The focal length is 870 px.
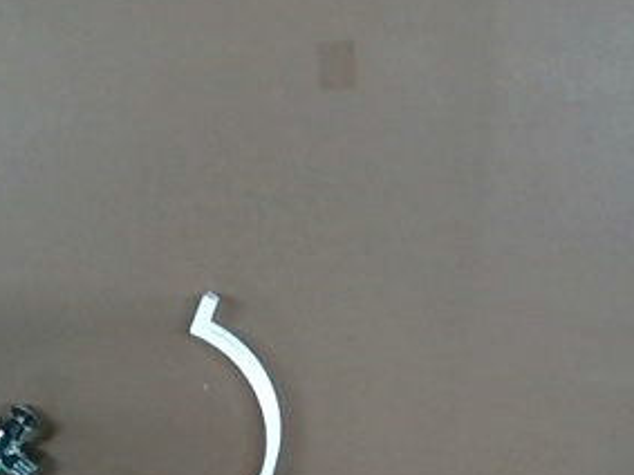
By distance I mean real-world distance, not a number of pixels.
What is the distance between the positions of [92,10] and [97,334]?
8.18 inches

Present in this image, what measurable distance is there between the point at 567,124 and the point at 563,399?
177 mm

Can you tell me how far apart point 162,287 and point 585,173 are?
11.04 inches

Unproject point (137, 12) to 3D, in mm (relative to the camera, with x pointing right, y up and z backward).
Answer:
(-113, 141, -554)

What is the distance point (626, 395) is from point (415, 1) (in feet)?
0.94

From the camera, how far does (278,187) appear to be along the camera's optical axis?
1.832 feet

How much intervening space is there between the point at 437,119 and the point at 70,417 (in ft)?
1.02

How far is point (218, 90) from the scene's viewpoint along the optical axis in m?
0.56

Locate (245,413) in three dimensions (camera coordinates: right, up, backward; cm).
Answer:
(-4.7, -11.6, -56.8)

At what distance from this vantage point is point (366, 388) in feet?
1.85

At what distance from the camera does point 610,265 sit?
55.4cm

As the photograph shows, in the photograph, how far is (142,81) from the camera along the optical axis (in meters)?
0.56

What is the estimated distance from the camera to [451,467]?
22.29 inches

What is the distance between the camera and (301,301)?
562 mm

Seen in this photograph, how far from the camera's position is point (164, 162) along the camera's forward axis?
56.0cm

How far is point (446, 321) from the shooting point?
0.56m

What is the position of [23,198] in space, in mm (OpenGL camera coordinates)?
(-190, 25, -565)

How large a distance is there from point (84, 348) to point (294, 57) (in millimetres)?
233
